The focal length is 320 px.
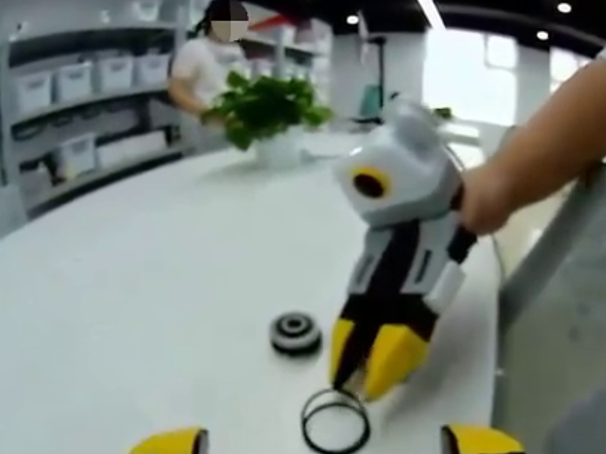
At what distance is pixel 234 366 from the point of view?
0.229 meters

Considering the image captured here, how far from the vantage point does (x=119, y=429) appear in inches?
6.55

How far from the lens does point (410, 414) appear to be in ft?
0.583

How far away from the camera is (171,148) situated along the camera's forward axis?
8.189 ft

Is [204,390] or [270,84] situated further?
[270,84]

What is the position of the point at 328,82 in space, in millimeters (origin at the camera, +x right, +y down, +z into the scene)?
(354, -2250, 4539)

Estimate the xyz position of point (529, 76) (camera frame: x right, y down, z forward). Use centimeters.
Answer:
(347.8, -263.0, 371.6)

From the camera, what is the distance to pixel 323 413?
186 millimetres

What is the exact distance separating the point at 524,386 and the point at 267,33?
399.1cm

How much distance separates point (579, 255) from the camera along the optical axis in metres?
0.216

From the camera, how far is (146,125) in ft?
8.718

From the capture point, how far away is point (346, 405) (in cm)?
18.9

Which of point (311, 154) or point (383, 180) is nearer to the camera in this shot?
point (383, 180)

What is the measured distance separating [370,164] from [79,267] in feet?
1.535

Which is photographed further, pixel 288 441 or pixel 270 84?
pixel 270 84

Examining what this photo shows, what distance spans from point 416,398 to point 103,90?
2423 mm

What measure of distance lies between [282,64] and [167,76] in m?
1.652
